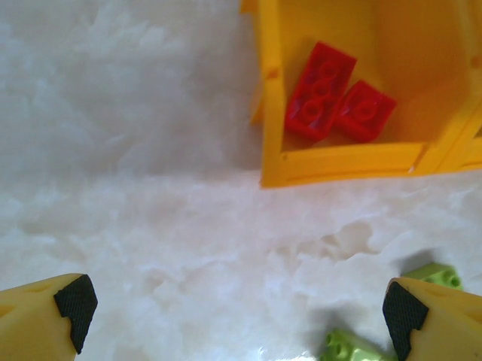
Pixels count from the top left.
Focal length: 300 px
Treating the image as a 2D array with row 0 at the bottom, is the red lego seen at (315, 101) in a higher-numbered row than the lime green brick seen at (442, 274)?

yes

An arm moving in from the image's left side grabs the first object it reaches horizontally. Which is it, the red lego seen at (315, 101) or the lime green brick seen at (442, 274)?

the red lego

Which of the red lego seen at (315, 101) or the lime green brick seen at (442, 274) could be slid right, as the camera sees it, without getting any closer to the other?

the lime green brick

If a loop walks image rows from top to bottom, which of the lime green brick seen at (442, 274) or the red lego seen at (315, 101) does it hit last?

the lime green brick

